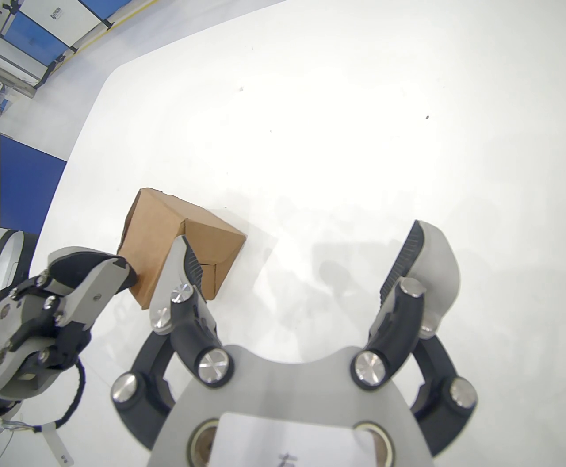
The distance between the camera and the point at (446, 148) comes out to 18.8 centimeters.
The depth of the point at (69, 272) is 14.4 centimeters.
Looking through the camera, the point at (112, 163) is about 39.7 centimeters away.
